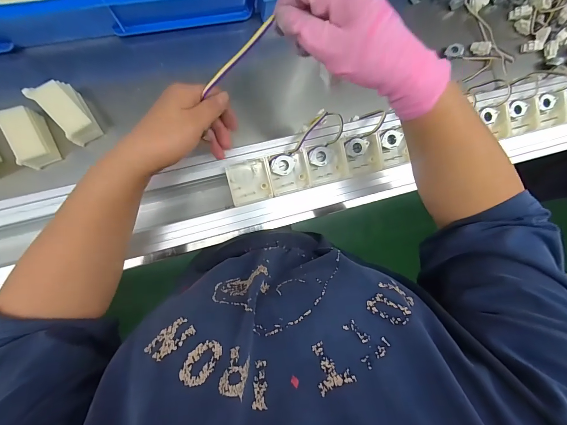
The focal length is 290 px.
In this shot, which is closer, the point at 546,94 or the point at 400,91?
the point at 400,91

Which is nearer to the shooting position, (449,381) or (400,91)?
(449,381)

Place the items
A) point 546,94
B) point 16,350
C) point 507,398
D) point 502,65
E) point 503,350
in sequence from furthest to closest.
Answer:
point 502,65 > point 546,94 > point 16,350 > point 503,350 > point 507,398

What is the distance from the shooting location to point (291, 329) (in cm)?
22.6

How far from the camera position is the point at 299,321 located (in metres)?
0.229

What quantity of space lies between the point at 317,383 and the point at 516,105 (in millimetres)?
471

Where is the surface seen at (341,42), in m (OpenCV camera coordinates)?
(0.043, -0.126, 0.215)

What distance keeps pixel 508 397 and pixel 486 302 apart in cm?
6.9

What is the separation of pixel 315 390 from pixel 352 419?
2.8 cm

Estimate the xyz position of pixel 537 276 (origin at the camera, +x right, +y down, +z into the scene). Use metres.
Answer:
(0.190, 0.048, 0.219)

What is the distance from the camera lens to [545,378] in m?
0.165

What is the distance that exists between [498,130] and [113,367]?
0.533 meters

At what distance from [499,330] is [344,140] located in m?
0.256

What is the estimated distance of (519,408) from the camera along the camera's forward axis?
0.525 feet

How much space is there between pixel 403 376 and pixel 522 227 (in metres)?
0.171

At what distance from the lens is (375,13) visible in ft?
0.664

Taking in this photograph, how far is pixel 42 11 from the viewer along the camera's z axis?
1.353 ft

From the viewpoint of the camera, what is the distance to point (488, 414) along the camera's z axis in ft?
0.531

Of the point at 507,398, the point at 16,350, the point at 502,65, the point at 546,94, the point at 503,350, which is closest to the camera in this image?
the point at 507,398

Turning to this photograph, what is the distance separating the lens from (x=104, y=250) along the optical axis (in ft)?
0.816

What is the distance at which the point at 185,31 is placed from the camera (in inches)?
19.90

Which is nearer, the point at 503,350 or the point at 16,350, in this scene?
the point at 503,350

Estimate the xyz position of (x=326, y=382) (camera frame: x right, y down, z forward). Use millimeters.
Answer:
(29, 115, 197)
